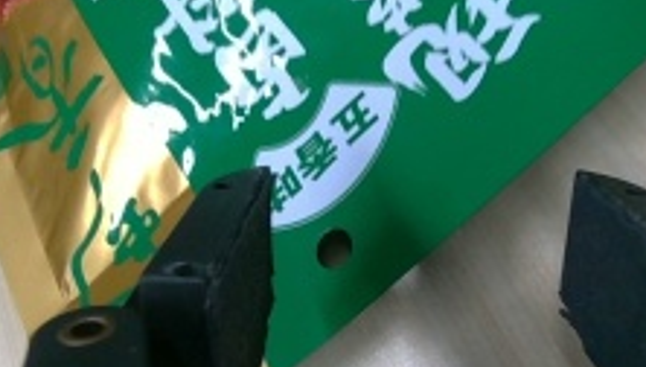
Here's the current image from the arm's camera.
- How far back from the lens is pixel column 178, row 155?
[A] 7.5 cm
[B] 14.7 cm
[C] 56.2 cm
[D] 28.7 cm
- [B] 14.7 cm
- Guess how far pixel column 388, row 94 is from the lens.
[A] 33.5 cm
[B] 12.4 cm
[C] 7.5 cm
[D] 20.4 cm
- [B] 12.4 cm
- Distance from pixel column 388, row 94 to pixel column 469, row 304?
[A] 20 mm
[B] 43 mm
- [B] 43 mm
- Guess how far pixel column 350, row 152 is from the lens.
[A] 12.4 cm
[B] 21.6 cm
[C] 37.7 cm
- [A] 12.4 cm
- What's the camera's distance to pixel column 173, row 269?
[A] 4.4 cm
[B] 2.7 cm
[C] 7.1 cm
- [C] 7.1 cm
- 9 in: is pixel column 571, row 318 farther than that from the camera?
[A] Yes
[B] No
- [B] No
